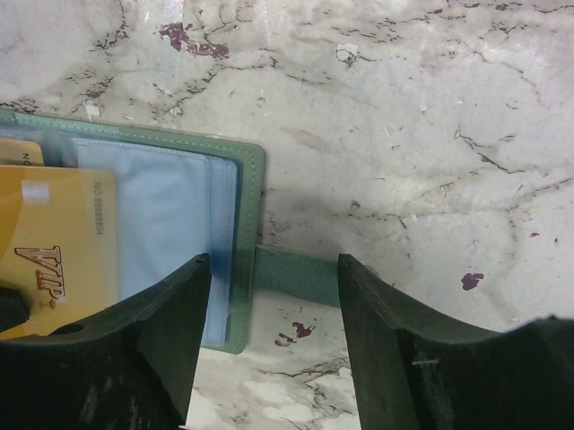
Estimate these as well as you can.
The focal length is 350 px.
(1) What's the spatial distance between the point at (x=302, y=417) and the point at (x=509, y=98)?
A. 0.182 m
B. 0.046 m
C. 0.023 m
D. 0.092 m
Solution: A.
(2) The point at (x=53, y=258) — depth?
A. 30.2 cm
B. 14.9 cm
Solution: B.
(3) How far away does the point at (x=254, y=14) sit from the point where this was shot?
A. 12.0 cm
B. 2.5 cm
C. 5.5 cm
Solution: A.
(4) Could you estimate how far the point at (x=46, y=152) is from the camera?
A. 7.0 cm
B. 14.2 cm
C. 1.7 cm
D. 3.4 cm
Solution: B.
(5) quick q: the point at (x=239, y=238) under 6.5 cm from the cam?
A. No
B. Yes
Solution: A.
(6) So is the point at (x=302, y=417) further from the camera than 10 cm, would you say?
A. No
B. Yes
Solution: B.
